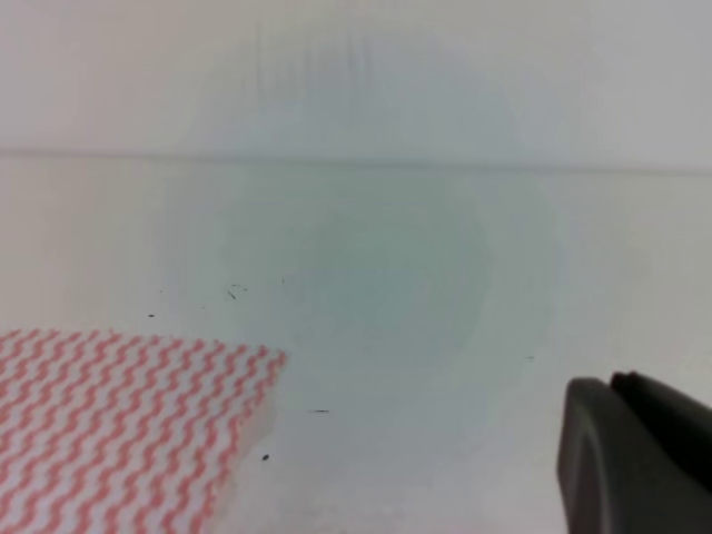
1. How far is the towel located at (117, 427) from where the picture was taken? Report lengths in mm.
363
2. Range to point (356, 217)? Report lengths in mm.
606
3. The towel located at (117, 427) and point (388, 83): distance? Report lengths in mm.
444
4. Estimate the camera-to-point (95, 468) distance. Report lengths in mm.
337
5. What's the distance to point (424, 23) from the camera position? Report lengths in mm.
635
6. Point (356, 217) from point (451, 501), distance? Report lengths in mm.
331
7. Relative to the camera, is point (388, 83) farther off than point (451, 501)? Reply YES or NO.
YES
